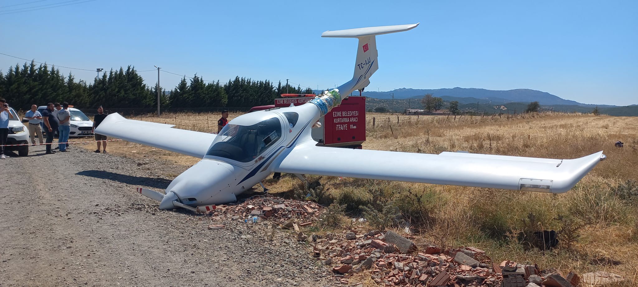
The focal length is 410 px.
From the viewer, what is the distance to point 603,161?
11648 millimetres

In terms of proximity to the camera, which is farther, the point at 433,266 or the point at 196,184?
the point at 196,184

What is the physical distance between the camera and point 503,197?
8.24 m

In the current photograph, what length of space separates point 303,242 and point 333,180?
5.29 m

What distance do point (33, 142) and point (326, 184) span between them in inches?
490

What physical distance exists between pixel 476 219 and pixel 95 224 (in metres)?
6.35

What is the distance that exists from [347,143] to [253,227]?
778 centimetres

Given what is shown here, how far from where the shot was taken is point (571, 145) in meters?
14.3

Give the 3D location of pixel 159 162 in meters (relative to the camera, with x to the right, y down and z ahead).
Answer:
(-5.44, 0.65, 14.06)

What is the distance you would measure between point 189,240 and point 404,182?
607 cm

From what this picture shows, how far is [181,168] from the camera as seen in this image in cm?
1294

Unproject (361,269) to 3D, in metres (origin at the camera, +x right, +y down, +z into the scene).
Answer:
(0.54, 1.58, 5.14)

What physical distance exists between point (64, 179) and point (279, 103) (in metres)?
6.82

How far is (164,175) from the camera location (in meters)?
11.7

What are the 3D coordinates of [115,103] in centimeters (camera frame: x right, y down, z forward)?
(-2293, -457, 4634)

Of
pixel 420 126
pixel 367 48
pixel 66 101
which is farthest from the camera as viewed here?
pixel 66 101

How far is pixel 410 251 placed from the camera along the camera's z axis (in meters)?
5.61

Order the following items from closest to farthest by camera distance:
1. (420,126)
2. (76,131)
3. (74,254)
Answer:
1. (74,254)
2. (76,131)
3. (420,126)

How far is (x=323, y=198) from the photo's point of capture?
29.3 feet

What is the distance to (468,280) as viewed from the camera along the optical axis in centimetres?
461

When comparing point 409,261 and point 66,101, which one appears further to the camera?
point 66,101

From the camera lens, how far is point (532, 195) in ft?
28.5

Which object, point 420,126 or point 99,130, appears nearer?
point 99,130
